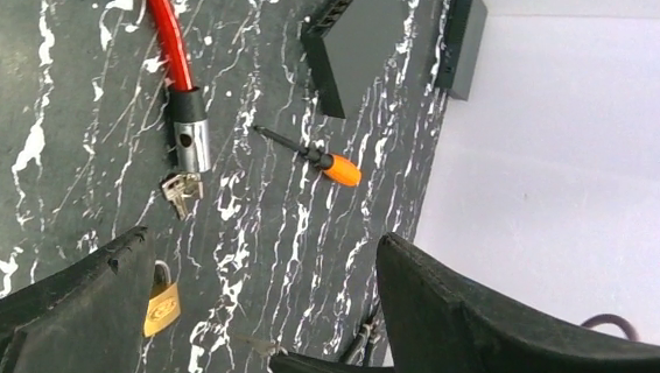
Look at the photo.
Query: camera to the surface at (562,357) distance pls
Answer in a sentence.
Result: Along the camera's viewing axis, the surface at (562,357) is 5.9 centimetres out.
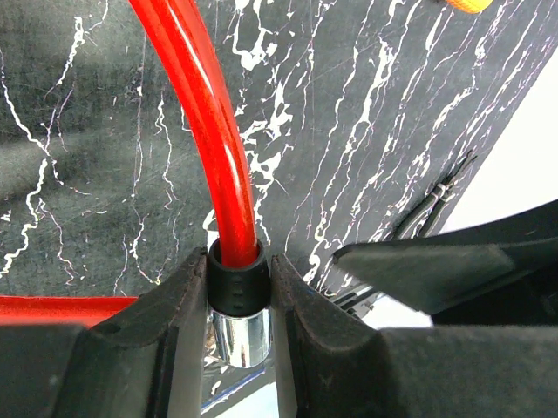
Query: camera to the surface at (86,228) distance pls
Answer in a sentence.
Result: Along the camera's viewing axis, the surface at (86,228) is 19.3 centimetres out.
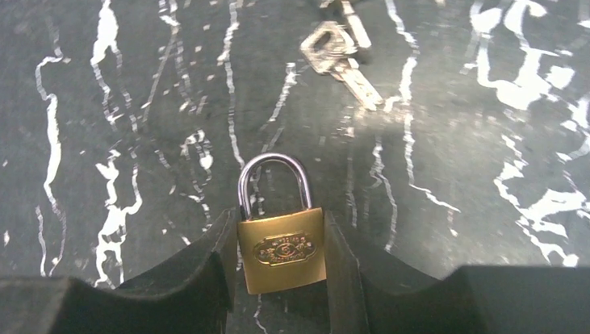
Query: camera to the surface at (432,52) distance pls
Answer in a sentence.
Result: Along the camera's viewing axis, the surface at (432,52) is 14.0 centimetres out.
